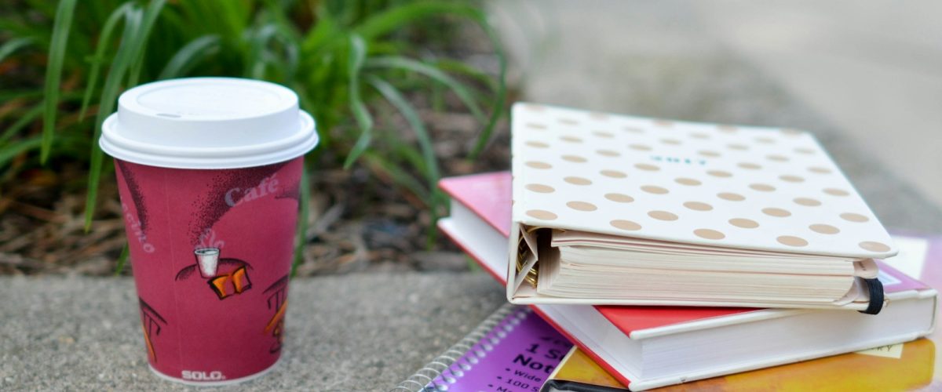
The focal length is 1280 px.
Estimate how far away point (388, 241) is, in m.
0.784
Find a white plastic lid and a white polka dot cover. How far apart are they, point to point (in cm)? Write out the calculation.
White plastic lid: at (207, 124), depth ≈ 51.5 cm
White polka dot cover: at (683, 187), depth ≈ 58.2 cm
Offset across the image ≈ 20.3 cm
Depth offset = 58.2 - 51.5 = 6.7 cm
Straight-line distance = √(offset across the image² + depth offset²) = √(20.3² + 6.7²) = 21.4 cm
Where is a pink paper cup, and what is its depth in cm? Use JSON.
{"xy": [209, 219], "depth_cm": 53.4}
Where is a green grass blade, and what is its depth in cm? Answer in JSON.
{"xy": [109, 104], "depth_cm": 61.0}
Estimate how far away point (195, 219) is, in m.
0.532
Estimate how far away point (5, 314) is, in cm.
61.9
